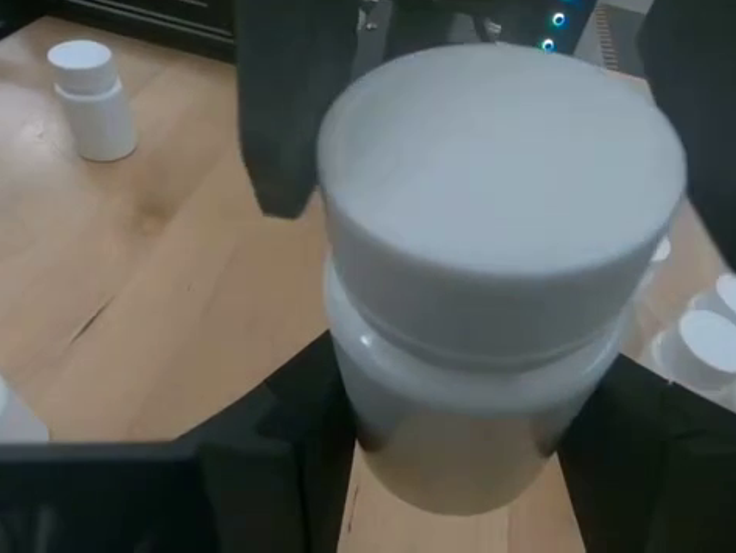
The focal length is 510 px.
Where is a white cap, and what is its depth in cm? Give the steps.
Pixel: (504, 161)
Opposite edges: (327, 205), (676, 205)
Apparent span = 676 - 327 = 349 px
Real span ≈ 3.2 cm
Depth = focal length · real span / apparent span = 510 · 3.2 / 349 = 4.7 cm
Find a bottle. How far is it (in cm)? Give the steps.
Pixel: (89, 84)
Opposite edges: (65, 109), (122, 89)
Apparent span = √((122 - 65)² + (109 - 89)²) = 60 px
Real span ≈ 3.7 cm
Depth = focal length · real span / apparent span = 510 · 3.7 / 60 = 31.4 cm
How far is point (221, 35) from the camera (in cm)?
45.7
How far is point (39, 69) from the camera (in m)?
0.413
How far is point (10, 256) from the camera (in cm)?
29.5
